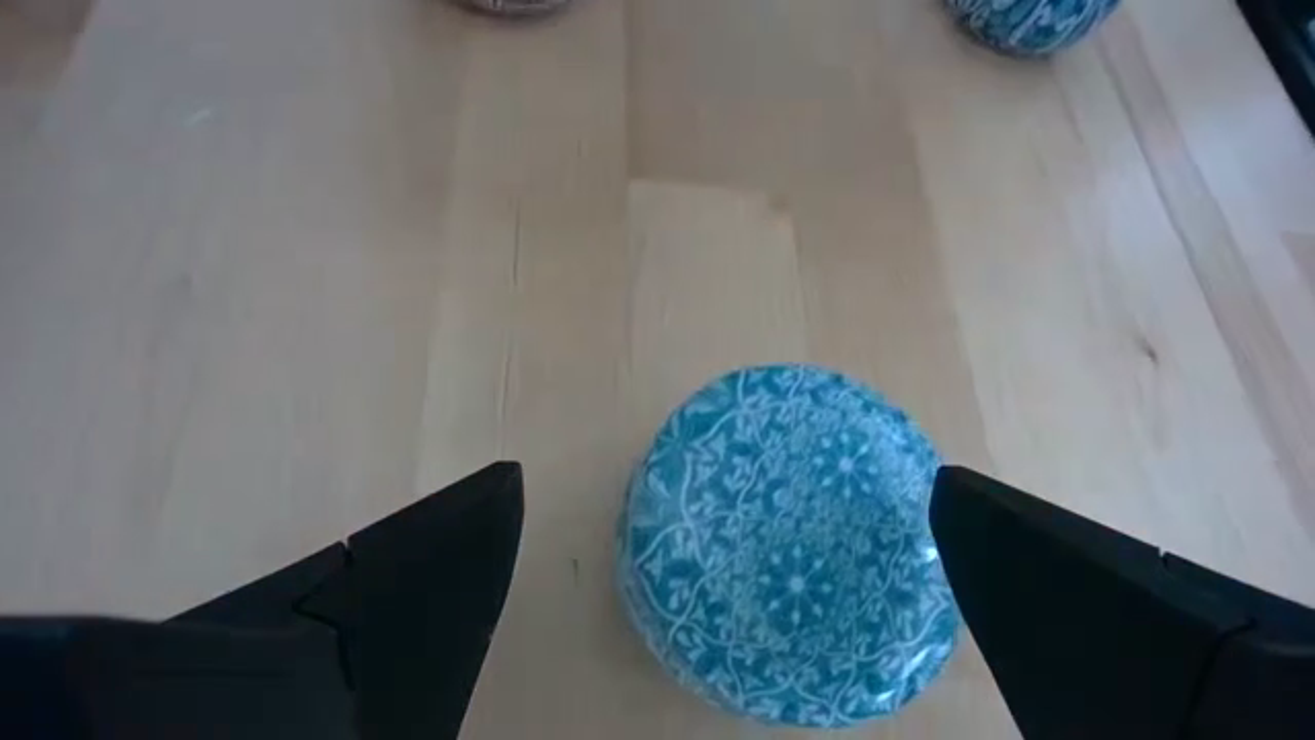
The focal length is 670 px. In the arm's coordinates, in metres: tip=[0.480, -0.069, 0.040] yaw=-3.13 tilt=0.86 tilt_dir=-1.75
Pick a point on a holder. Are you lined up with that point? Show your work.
Holder: pixel (792, 545)
Where the gripper would land, going straight down: (704, 515)
Offset right in the image ~ 0.016 m
Offset up in the image ~ -0.005 m
Image right, in the arm's axes = (cos(yaw), sin(yaw)) = (cos(-3.13), sin(-3.13)) = (-1.000, -0.012)
Image up, in the arm's axes = (-sin(yaw), cos(yaw)) = (0.012, -1.000)
Move = offset right * image right + offset up * image up = 0.016 * (-1.000, -0.012) + (-0.005) * (0.012, -1.000) = (-0.016, 0.005) m
New position = tip + move = (0.480, -0.069) + (-0.016, 0.005) = (0.464, -0.064) m
Distance to move = sqrt((-0.016)**2 + 0.005**2) = 0.017 m
Lined up (within 0.02 m)? 0.017 < 0.02, so yes
